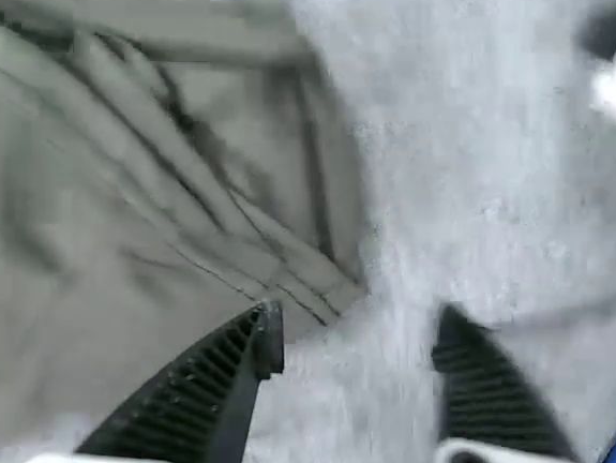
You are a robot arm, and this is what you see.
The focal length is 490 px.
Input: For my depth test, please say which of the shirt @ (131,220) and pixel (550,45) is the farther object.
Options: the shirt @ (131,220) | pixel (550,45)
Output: pixel (550,45)
